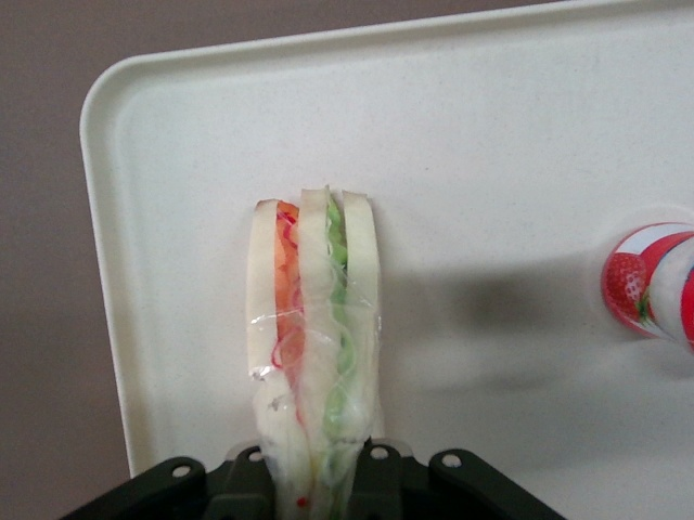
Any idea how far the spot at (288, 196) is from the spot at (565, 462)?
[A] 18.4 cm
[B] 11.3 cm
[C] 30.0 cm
A
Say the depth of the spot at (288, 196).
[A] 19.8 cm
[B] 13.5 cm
A
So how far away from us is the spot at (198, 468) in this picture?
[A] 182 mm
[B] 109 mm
B
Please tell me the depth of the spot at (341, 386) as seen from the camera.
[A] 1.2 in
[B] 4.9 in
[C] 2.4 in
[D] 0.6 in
B
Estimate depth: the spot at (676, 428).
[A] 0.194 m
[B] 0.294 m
A
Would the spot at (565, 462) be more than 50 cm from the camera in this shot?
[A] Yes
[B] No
B
